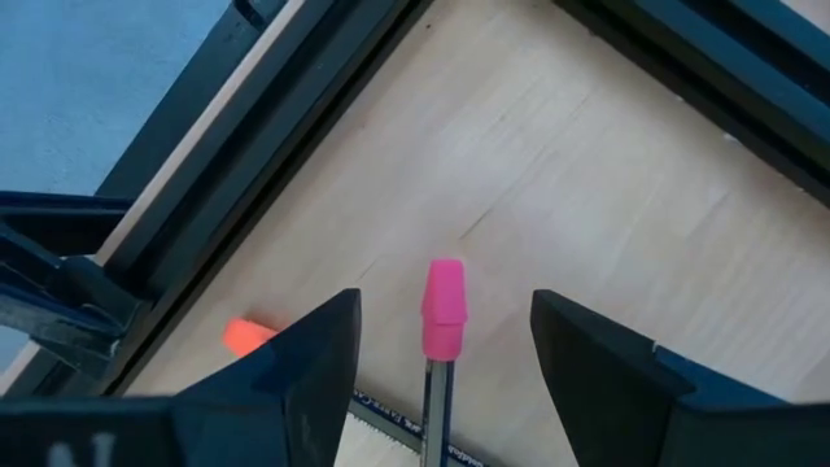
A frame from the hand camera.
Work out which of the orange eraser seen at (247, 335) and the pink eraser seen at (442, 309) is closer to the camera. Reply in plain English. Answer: the pink eraser
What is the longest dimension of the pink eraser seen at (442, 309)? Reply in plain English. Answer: Estimated 2.6cm.
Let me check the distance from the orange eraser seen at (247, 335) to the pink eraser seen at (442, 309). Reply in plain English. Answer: Somewhere around 6.3cm.
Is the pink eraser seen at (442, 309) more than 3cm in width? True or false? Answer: False.
